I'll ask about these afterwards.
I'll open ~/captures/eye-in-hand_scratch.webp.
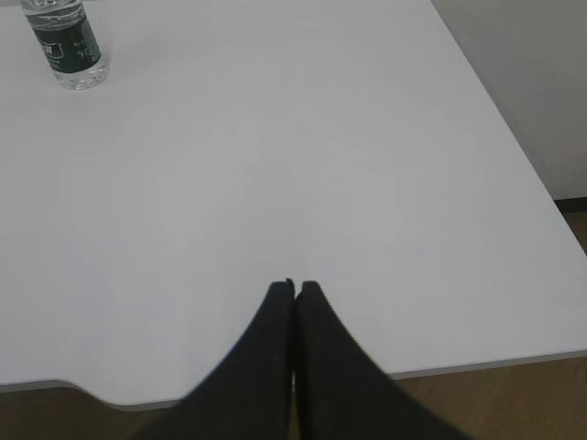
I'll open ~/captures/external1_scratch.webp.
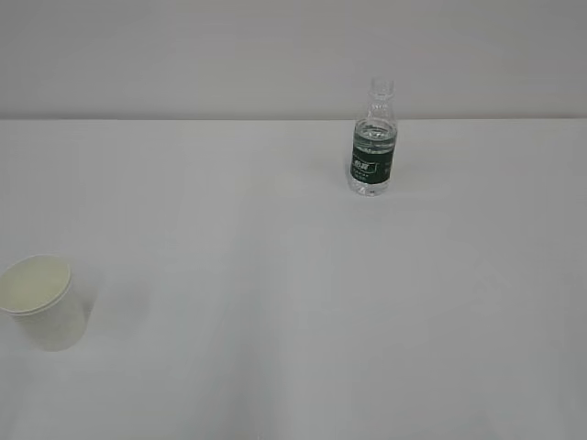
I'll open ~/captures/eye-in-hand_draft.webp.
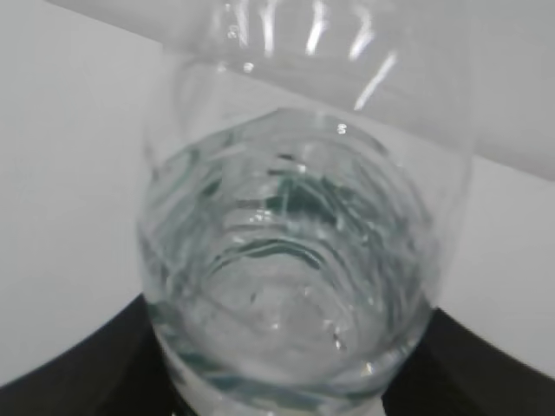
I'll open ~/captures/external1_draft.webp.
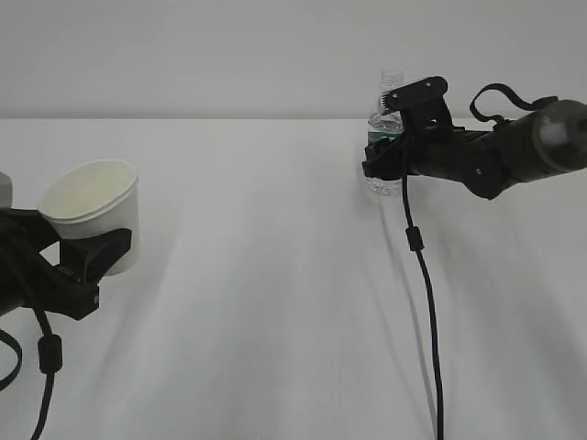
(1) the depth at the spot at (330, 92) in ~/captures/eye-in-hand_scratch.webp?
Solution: 54.1 centimeters
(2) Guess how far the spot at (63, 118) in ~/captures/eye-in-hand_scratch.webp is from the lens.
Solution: 51.5 centimeters
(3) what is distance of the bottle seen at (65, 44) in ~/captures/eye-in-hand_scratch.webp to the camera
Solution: 50.2 centimeters
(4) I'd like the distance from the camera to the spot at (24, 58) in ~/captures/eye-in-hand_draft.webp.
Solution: 30.9 centimeters
